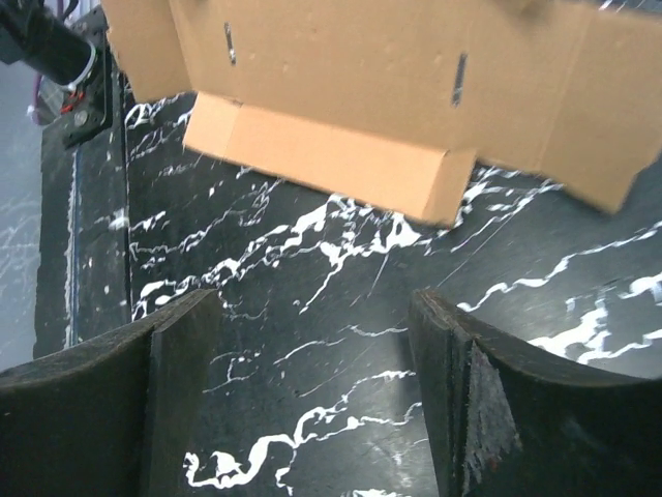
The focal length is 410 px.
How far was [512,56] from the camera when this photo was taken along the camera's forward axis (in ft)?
0.68

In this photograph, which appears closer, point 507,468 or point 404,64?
point 507,468

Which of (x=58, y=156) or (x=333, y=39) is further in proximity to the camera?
(x=58, y=156)

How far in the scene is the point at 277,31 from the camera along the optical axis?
0.845ft

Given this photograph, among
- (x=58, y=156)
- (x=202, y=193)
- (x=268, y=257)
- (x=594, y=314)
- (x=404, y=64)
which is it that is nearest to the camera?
(x=594, y=314)

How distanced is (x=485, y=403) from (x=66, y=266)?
0.43m

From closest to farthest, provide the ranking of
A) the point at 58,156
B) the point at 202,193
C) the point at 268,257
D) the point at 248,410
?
the point at 248,410 → the point at 268,257 → the point at 202,193 → the point at 58,156

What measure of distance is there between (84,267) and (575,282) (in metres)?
0.41

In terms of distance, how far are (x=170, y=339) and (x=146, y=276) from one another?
0.28 metres

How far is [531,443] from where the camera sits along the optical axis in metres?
0.06

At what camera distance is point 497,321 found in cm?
23.2

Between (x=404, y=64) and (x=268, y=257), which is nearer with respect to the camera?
(x=404, y=64)

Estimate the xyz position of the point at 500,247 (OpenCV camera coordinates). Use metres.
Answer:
(0.101, -0.003, 0.242)

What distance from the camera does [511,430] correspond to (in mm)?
68

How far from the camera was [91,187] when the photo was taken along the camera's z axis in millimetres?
426

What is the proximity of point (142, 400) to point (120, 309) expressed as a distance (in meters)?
0.30

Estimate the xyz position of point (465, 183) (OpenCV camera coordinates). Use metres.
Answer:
(0.082, -0.042, 0.249)

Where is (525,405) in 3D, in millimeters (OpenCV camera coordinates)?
(31, 24, 64)

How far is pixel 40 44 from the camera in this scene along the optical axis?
421 mm

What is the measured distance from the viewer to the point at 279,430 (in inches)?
10.47

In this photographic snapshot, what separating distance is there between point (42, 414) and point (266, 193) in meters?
0.27

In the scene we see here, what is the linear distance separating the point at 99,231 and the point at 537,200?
386mm

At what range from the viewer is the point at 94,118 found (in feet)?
1.47
